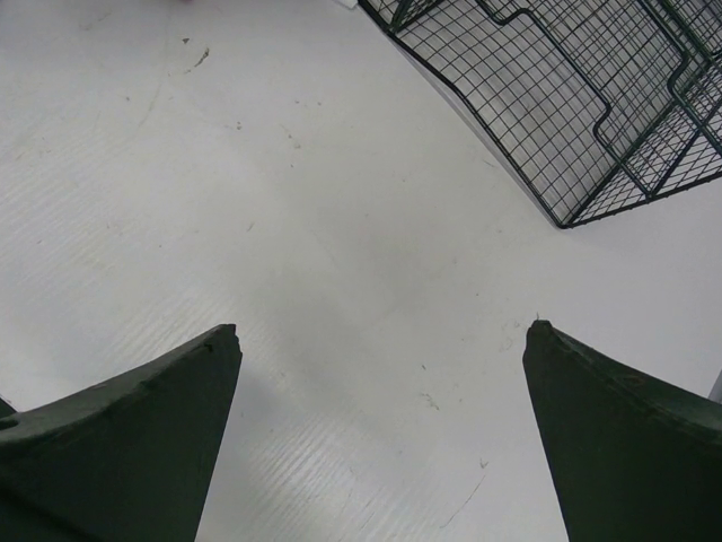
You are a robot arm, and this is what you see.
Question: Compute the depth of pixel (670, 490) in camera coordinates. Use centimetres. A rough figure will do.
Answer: 7cm

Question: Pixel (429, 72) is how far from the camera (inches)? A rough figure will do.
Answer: 16in

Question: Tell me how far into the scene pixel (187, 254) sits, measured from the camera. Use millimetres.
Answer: 320mm

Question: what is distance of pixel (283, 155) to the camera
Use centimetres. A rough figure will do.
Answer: 35cm

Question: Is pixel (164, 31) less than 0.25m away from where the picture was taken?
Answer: nope

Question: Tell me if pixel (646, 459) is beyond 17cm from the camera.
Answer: nope

